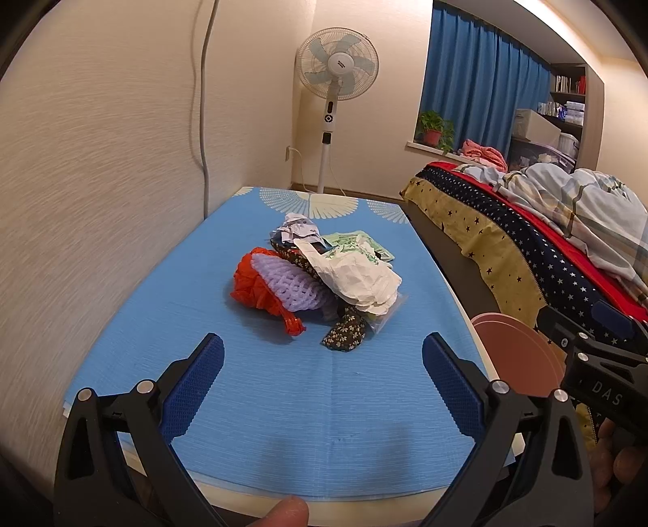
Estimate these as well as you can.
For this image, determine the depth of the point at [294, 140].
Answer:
approximately 147.4 centimeters
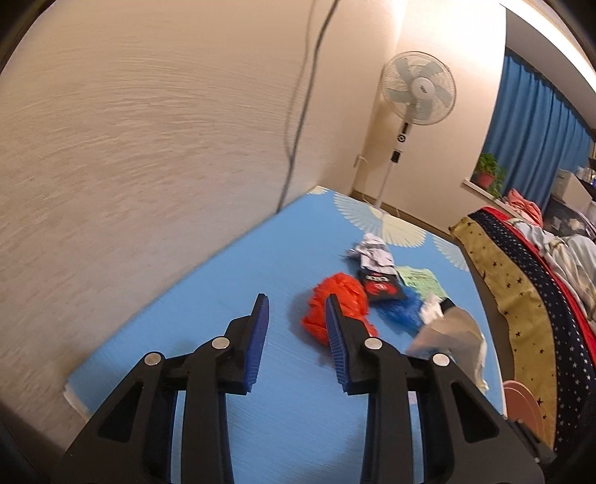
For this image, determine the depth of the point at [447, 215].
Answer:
approximately 141.5 centimeters
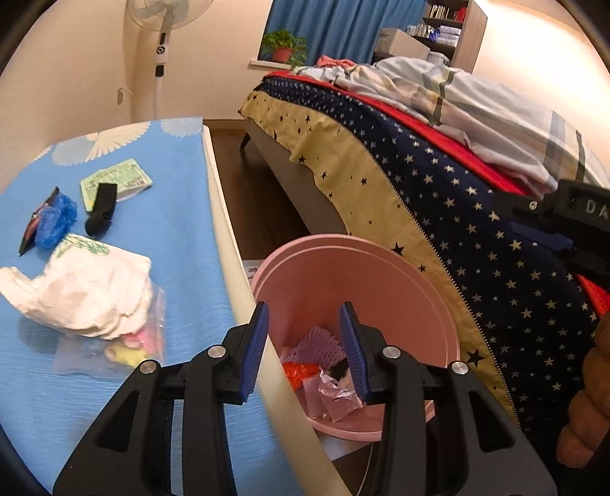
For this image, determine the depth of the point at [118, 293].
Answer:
approximately 11.8 centimeters
